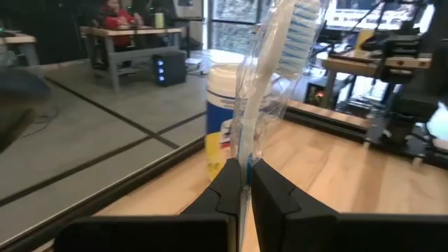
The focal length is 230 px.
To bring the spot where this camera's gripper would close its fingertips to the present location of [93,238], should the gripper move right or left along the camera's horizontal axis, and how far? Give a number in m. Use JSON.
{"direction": "left", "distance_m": 0.031}

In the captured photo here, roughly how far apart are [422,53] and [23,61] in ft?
10.644

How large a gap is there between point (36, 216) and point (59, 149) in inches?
31.71

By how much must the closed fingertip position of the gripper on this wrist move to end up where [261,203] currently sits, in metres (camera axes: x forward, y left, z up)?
(-0.032, -0.002, -0.007)

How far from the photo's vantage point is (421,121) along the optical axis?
0.509 meters

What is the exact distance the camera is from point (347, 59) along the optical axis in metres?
1.768

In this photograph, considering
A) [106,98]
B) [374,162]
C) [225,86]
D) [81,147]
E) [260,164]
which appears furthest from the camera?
[106,98]

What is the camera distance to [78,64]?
457.3 cm

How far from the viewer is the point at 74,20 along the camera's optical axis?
4018mm

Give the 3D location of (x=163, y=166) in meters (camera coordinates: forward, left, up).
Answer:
(0.455, 0.125, -0.078)

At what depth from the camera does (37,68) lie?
242.7 cm

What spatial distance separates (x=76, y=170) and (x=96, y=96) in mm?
1758

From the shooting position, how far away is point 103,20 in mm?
3167

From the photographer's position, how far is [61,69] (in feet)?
14.175

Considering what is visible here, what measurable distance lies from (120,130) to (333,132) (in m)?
2.259

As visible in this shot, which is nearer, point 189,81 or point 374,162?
point 374,162

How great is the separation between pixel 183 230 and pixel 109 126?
2757 mm

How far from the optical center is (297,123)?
69.5 cm

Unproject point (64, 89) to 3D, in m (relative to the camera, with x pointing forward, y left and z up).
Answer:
(3.456, 2.476, 0.599)

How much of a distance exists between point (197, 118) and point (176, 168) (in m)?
2.311

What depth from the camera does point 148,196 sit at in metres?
0.394

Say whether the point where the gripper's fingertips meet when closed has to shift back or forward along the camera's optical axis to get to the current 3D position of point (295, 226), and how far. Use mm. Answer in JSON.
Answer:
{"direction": "back", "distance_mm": 57}

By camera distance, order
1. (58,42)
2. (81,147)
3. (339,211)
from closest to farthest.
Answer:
1. (339,211)
2. (81,147)
3. (58,42)

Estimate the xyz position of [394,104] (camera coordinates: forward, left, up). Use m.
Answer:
(0.516, -0.389, 0.054)

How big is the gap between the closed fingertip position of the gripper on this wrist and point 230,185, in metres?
0.035

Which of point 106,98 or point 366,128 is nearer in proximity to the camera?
point 366,128

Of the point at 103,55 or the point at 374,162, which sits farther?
the point at 103,55
